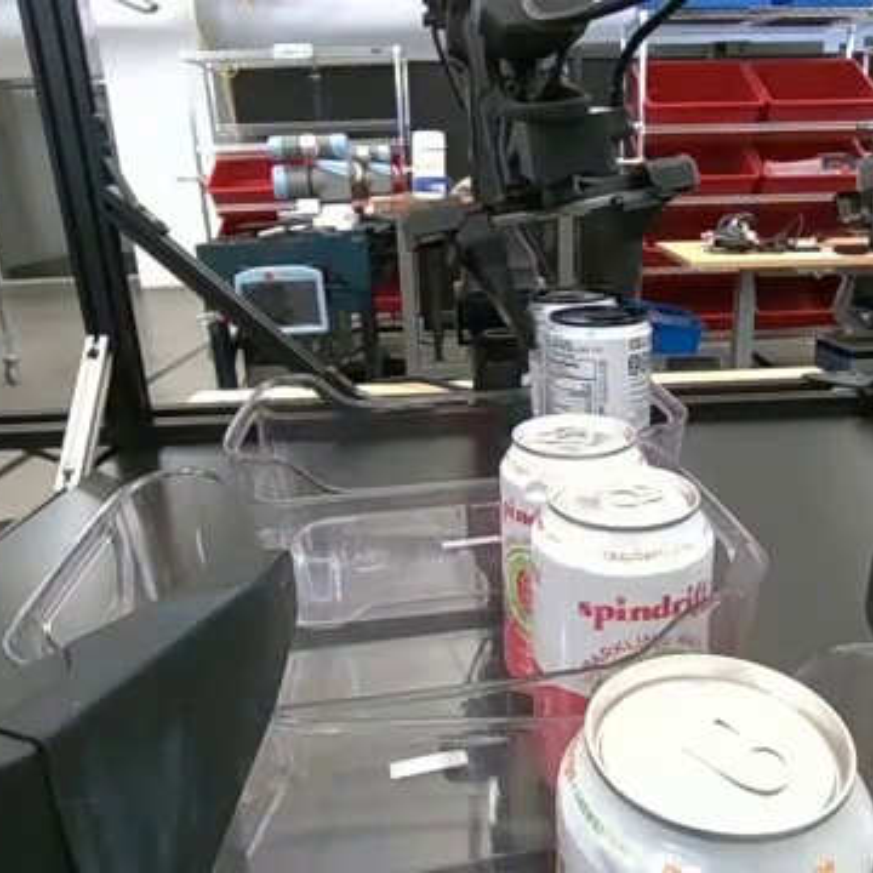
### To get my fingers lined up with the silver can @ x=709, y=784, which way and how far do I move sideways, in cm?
2.9 right

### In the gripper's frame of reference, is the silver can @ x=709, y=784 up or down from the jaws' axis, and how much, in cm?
6.3 down

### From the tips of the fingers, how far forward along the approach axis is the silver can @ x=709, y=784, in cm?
2.6

